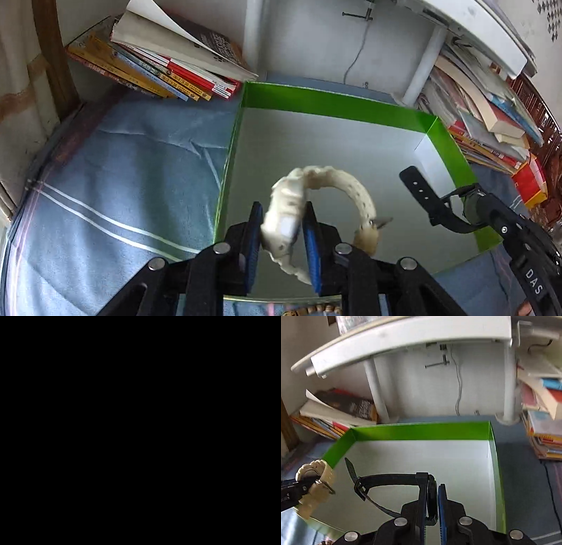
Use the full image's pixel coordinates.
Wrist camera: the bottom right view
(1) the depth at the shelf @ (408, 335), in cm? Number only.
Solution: 14.3
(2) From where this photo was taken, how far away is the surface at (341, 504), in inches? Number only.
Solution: 9.3
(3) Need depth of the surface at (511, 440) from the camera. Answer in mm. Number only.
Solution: 300
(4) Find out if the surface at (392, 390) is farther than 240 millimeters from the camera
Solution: yes
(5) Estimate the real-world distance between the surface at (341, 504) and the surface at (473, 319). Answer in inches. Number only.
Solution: 12.2
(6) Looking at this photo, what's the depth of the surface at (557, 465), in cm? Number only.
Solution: 20.7
